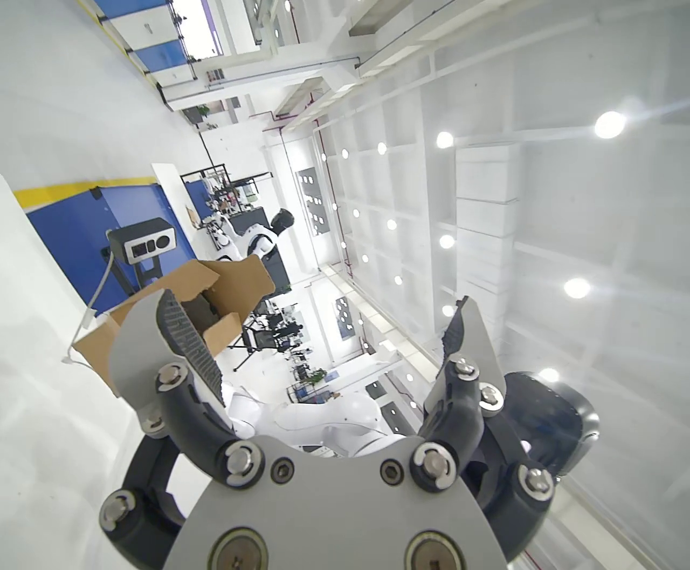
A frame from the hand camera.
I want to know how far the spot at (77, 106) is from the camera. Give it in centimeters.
209.5 centimeters.
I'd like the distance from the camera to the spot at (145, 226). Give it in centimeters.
29.6 centimeters.
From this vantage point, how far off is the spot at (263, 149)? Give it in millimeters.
6708 millimeters.
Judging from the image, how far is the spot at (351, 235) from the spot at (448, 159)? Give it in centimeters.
359.2 centimeters.
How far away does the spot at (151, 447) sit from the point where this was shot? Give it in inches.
2.9 inches.
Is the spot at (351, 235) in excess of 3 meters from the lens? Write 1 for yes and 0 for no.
1
